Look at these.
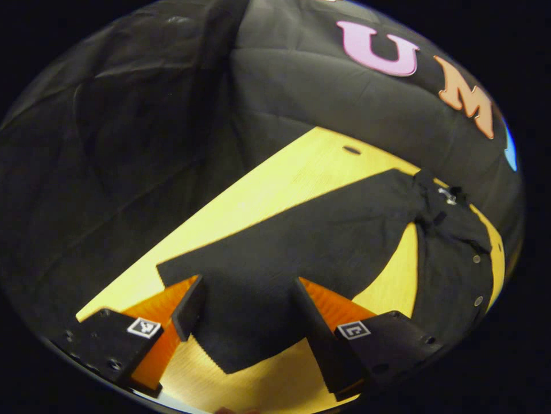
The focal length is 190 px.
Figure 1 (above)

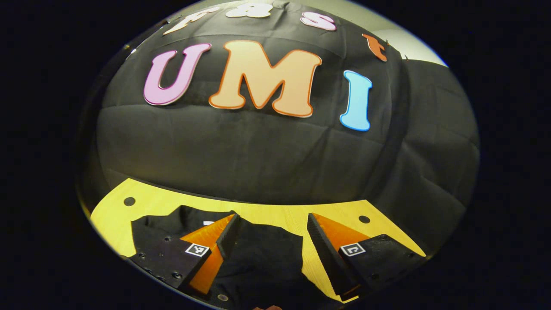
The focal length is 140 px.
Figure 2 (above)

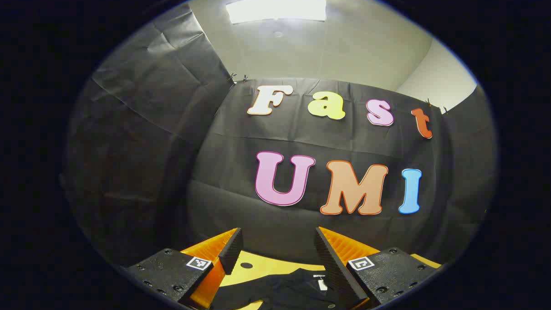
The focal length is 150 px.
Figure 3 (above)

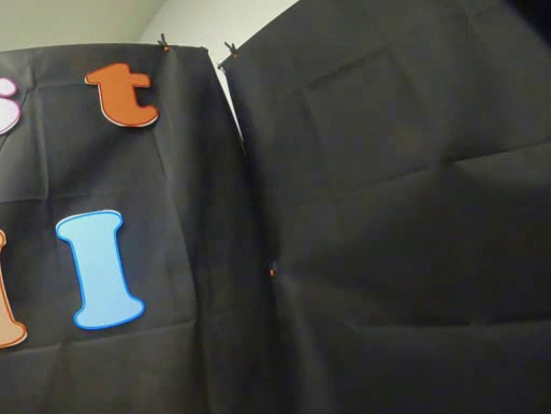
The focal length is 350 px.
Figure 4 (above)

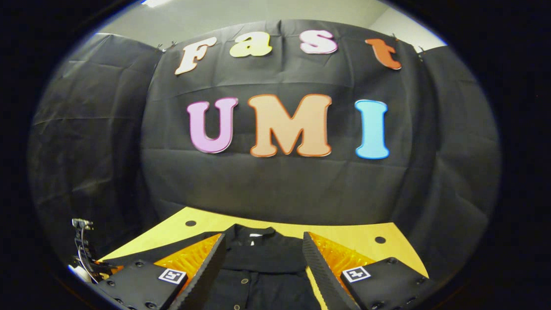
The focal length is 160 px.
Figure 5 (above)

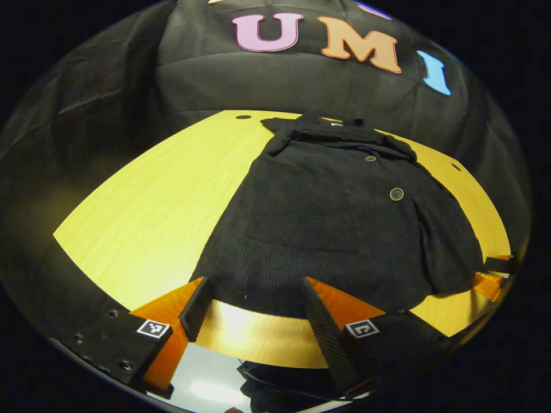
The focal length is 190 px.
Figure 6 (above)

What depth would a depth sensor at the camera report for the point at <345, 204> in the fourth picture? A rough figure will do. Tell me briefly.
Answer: Close to 88 cm.
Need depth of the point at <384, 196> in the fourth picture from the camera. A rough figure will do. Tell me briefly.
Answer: 81 cm, roughly.
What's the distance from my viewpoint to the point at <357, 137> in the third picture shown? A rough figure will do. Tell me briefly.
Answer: It's about 69 cm away.
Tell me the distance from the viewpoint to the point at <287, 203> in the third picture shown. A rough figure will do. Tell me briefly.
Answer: Roughly 67 cm from the viewpoint.
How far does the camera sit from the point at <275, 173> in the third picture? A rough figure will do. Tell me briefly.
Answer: I'd estimate 73 cm.
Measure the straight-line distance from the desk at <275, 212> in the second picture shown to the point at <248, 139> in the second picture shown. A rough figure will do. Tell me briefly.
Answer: 29 cm or so.
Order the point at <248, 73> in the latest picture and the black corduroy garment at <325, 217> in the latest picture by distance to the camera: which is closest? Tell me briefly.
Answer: The black corduroy garment at <325, 217> in the latest picture is closer to the camera.
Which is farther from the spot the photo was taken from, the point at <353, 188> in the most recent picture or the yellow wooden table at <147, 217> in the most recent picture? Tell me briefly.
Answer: It would be the point at <353, 188> in the most recent picture.
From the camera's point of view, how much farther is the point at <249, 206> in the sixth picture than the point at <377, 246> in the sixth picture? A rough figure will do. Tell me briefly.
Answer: Just about 4 cm.
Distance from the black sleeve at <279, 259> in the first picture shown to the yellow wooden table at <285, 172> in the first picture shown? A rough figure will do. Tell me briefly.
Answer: approx 18 cm
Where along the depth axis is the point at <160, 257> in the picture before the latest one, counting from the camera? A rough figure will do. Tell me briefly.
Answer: Its depth is about 31 cm.
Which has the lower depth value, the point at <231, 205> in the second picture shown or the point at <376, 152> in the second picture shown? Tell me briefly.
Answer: The point at <231, 205> in the second picture shown, it seems.
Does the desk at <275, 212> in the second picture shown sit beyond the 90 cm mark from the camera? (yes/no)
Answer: no
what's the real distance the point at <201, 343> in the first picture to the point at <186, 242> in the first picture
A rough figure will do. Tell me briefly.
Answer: Roughly 11 cm in a straight line.
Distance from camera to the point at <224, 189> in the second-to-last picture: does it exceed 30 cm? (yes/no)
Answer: yes
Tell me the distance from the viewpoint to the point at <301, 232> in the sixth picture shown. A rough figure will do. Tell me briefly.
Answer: That's 19 cm.
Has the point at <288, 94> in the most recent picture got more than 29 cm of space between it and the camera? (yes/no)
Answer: yes
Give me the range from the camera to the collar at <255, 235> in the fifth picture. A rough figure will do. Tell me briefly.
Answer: 54 cm.
